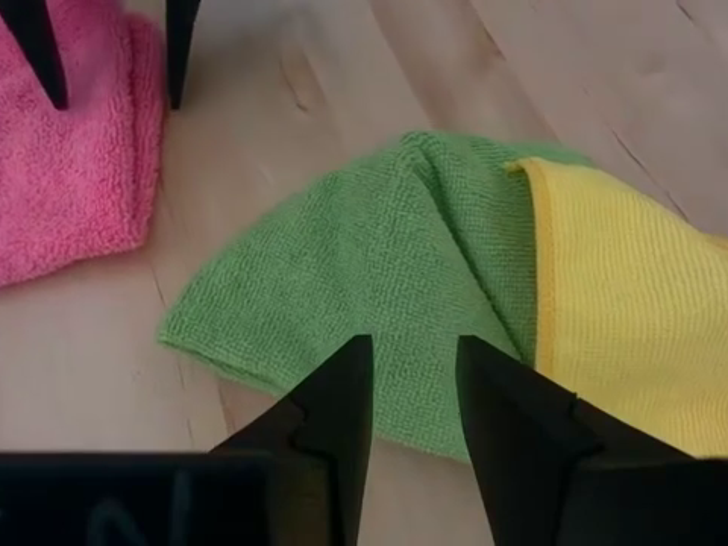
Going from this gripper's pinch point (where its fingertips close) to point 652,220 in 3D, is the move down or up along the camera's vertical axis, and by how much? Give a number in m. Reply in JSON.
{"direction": "up", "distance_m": 0.038}

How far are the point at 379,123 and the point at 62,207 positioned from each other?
6.07 inches

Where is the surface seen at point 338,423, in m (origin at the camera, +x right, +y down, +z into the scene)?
(-0.003, 0.020, 0.066)

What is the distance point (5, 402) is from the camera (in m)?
0.22

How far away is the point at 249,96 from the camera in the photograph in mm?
260

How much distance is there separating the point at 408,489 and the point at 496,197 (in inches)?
4.63

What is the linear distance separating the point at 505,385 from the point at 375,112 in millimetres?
198

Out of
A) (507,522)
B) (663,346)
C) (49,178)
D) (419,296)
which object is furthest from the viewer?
(49,178)

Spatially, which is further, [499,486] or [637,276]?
[637,276]

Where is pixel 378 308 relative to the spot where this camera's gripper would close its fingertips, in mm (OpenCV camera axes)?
(-8, -7, 79)

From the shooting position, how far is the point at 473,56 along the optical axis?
25.4cm

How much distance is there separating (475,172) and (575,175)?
0.04m

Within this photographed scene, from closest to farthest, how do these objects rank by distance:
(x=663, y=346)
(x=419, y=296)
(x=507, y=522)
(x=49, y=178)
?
(x=507, y=522) < (x=663, y=346) < (x=419, y=296) < (x=49, y=178)

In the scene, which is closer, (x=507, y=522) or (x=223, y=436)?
(x=507, y=522)

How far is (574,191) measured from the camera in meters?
0.17

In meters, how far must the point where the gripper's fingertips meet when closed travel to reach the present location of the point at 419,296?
0.08

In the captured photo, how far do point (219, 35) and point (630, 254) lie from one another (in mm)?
241

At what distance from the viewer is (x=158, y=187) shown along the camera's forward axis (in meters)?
0.25

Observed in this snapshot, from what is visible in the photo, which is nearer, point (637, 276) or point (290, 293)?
point (637, 276)

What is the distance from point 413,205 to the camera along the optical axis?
188 mm

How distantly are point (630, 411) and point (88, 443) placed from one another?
211 mm

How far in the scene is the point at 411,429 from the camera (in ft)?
0.59

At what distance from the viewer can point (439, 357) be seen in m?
0.18

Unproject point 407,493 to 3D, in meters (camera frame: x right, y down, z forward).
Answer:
(0.017, 0.086, 0.189)

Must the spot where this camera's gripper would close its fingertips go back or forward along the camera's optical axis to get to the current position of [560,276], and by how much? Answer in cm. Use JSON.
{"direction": "forward", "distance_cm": 4.9}

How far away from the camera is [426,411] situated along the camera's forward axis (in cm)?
18.0

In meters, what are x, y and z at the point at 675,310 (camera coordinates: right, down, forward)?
(0.096, 0.011, 0.147)
